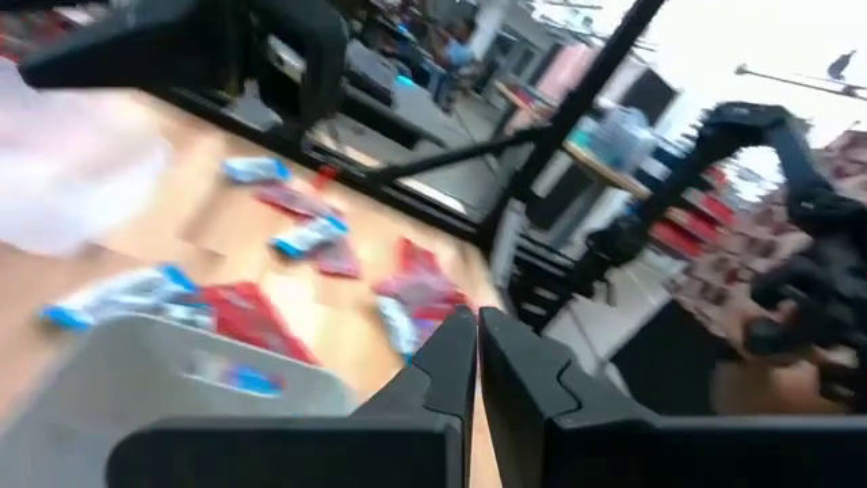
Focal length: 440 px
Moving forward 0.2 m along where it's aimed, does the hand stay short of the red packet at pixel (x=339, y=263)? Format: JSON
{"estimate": true}
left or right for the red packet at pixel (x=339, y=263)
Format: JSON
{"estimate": "left"}
